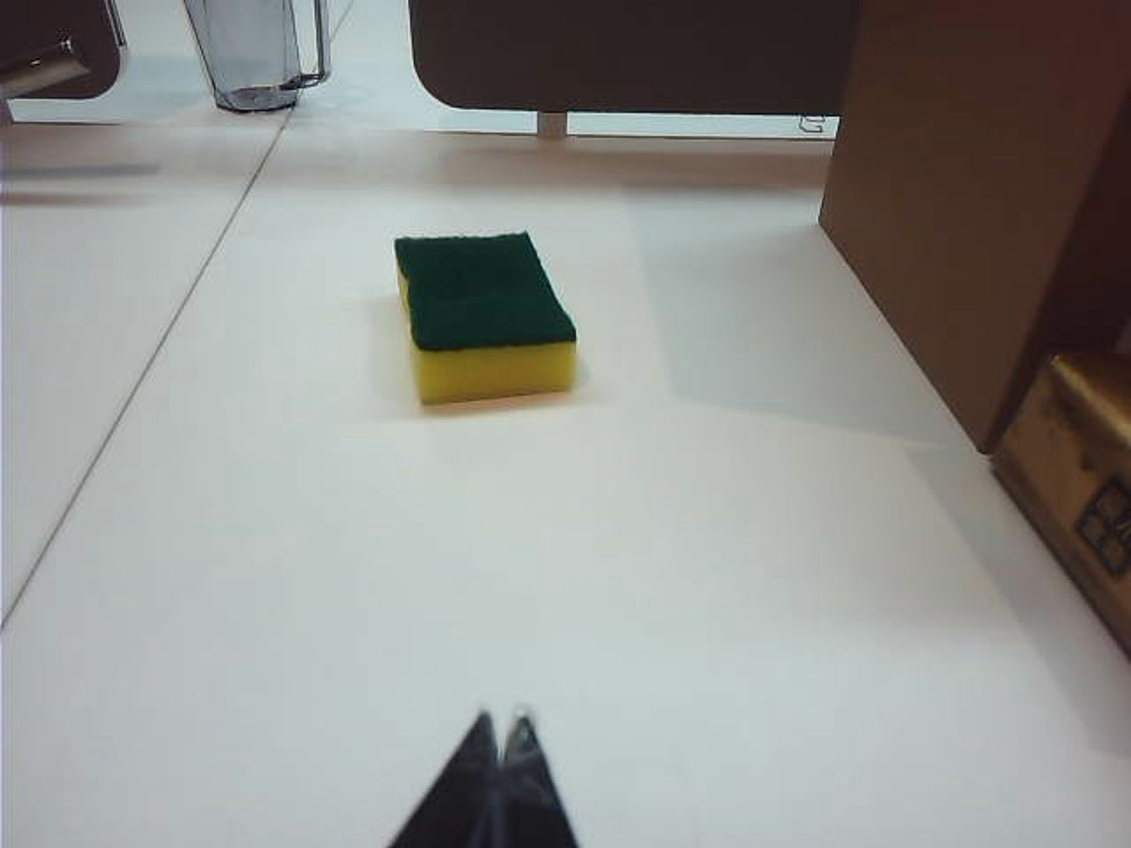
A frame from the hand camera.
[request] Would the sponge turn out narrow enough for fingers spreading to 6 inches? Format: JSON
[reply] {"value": true}
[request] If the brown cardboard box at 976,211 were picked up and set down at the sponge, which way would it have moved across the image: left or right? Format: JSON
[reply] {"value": "left"}
